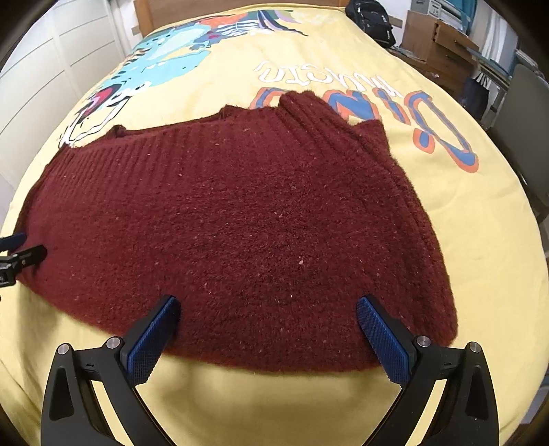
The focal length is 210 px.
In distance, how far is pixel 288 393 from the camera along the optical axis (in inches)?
4.05

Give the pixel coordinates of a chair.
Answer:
(528, 113)

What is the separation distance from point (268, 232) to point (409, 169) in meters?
0.17

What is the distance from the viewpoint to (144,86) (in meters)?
0.34

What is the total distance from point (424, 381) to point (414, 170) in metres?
0.20

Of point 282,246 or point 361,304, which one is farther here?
point 282,246

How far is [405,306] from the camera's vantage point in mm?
105

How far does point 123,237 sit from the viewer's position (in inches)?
5.07

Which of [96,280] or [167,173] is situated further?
[167,173]

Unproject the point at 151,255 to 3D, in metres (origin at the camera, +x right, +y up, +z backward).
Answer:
(-0.079, -0.013, -0.124)

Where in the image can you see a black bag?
(372,20)

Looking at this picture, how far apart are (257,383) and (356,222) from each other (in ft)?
0.39

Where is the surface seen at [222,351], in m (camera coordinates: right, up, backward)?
(-0.027, -0.066, -0.104)

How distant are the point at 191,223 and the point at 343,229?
0.10 meters

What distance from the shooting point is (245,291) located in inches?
4.52

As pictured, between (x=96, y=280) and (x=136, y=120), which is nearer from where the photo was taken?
(x=96, y=280)

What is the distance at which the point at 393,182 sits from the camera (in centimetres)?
13.0

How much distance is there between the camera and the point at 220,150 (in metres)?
0.16

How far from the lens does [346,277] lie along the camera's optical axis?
11.7cm
